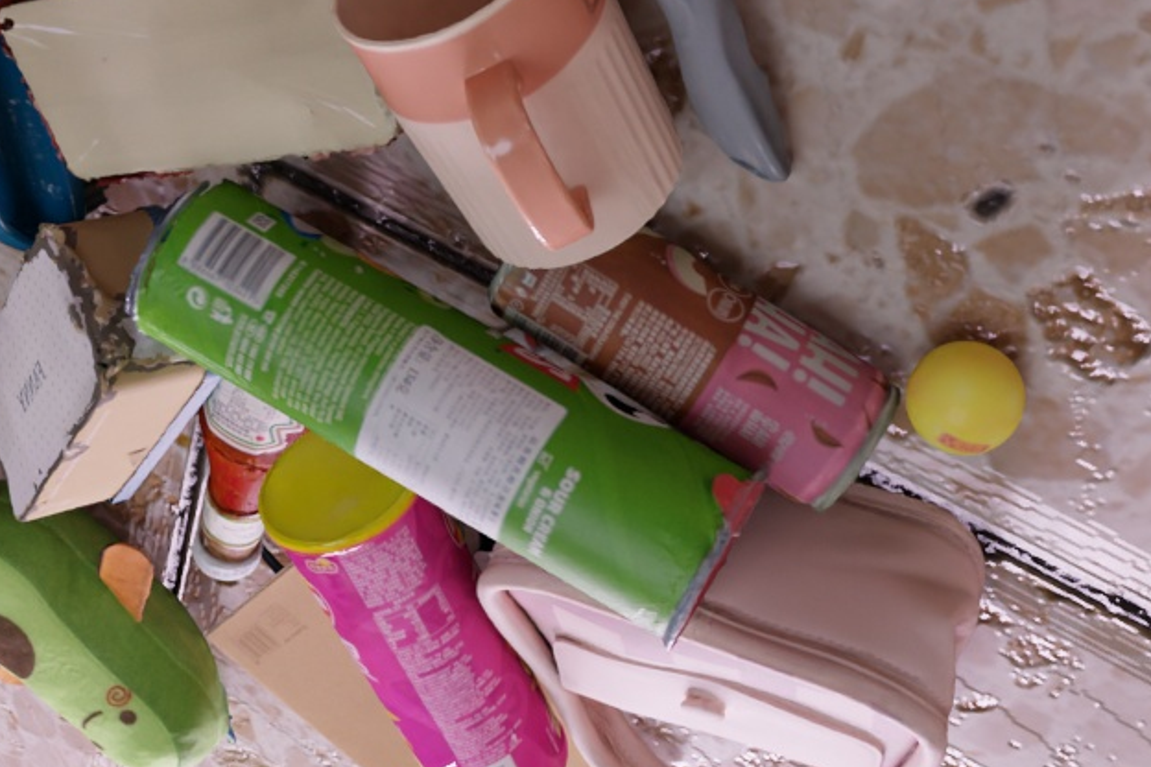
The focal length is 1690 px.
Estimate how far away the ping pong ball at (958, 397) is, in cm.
59.5
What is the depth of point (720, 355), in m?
0.60
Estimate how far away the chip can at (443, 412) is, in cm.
62.0
